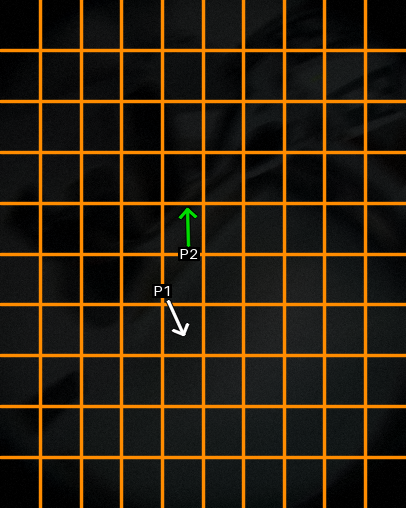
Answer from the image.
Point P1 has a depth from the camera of twenty-seven centimetres.
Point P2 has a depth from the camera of ten centimetres.
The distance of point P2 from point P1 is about thirty centimetres.
